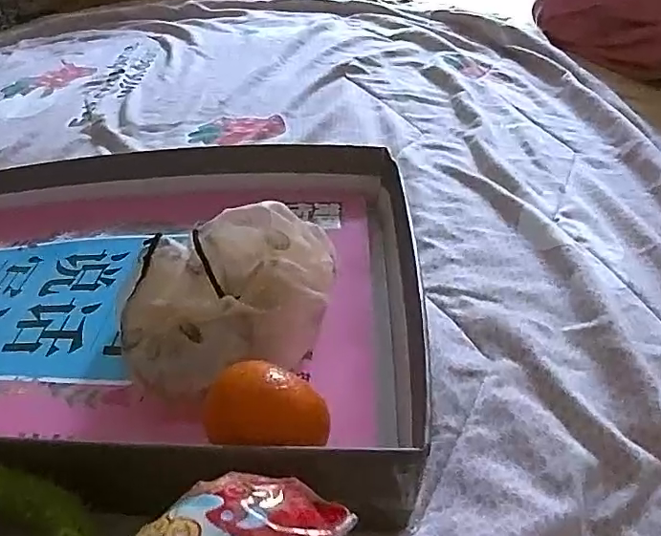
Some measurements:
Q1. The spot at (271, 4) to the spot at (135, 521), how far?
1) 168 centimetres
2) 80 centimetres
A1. 2) 80 centimetres

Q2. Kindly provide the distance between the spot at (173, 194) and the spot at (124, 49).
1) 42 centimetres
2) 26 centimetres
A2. 1) 42 centimetres

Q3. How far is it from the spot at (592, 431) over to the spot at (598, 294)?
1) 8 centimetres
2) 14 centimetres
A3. 1) 8 centimetres

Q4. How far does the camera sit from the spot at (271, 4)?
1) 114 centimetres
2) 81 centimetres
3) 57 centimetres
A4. 2) 81 centimetres

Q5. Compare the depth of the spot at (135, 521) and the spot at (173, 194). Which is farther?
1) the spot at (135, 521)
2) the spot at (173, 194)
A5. 2) the spot at (173, 194)

